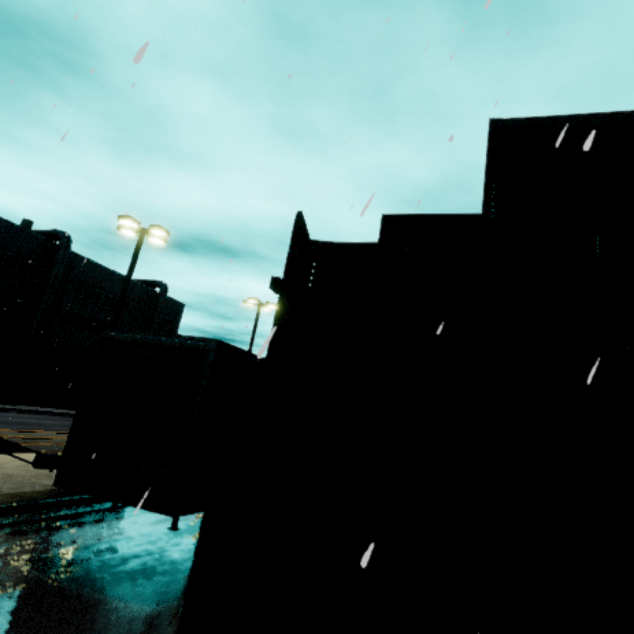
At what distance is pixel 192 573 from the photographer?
20.1 ft

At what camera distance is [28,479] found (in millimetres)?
12932

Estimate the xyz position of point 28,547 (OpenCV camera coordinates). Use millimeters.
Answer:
(-5216, 4167, 8721)

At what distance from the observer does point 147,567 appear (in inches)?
333

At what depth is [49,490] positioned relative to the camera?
12.0 metres

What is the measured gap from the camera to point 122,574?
8.01m

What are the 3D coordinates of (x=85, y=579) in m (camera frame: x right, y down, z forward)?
(-3.66, 4.20, 7.61)

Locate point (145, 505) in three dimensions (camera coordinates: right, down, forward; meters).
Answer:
(-2.68, 2.98, 7.41)

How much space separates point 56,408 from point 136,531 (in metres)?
40.7

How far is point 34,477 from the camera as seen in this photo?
13.4 metres

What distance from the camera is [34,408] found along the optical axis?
4063cm

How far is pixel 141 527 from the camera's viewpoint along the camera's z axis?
10869 mm

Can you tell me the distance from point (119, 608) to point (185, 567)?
203 cm

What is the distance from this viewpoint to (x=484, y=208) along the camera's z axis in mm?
6510
